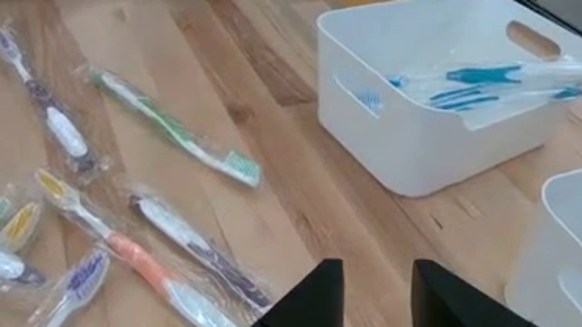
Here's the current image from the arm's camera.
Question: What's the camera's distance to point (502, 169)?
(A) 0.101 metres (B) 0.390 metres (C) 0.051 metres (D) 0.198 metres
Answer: B

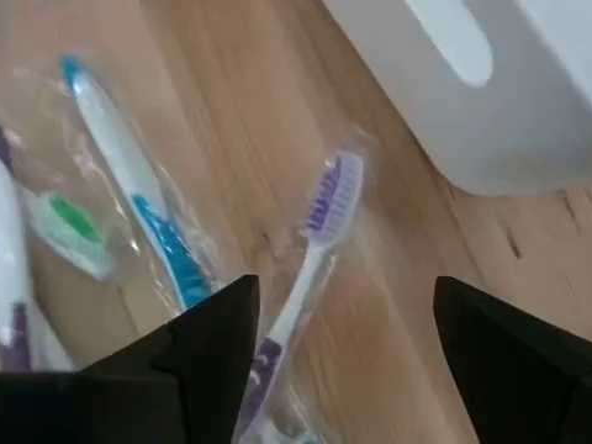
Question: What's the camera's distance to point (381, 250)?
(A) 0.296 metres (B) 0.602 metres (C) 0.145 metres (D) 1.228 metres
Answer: C

